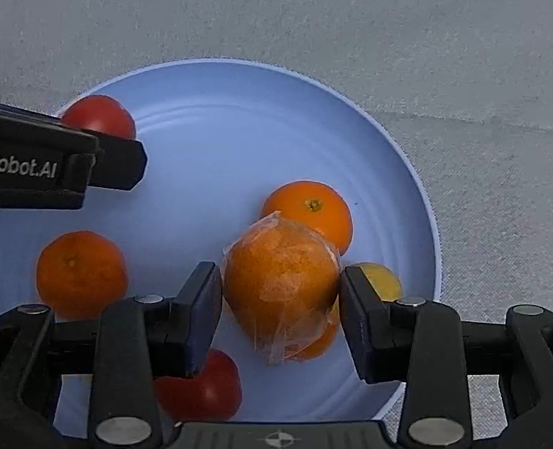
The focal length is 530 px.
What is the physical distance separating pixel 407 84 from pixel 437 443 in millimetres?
248

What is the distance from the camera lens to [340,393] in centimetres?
19.9

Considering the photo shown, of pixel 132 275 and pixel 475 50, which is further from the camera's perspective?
pixel 475 50

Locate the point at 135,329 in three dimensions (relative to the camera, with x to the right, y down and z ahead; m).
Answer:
(-0.024, 0.018, 0.088)

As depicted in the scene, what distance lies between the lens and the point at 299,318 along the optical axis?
132 millimetres

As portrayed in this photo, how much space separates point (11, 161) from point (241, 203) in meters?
0.145

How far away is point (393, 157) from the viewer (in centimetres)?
23.1

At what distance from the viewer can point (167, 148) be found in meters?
0.255

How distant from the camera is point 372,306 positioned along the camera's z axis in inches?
4.29

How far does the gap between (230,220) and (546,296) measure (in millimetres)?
151

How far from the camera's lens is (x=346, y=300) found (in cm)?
12.6

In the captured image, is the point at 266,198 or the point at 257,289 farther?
the point at 266,198

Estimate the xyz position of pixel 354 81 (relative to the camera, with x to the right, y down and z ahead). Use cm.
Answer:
(4.3, -7.7, 27.9)

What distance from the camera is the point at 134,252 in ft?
0.765

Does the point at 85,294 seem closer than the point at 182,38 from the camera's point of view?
Yes

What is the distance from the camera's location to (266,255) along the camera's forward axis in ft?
0.443

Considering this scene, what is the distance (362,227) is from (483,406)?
9.5 cm
